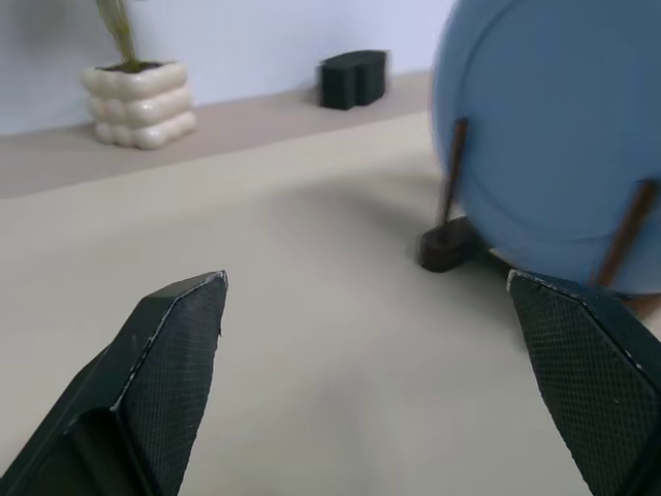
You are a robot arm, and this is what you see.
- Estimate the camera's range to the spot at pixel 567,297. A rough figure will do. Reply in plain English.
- Relative to the camera, the spot at pixel 567,297 sits at a depth of 77 millimeters.
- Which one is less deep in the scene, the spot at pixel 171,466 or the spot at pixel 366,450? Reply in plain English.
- The spot at pixel 171,466 and the spot at pixel 366,450 differ in depth, and the closer of them is the spot at pixel 171,466.
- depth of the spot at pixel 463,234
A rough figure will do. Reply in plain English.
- From the lens, the spot at pixel 463,234 is about 261 millimeters away.
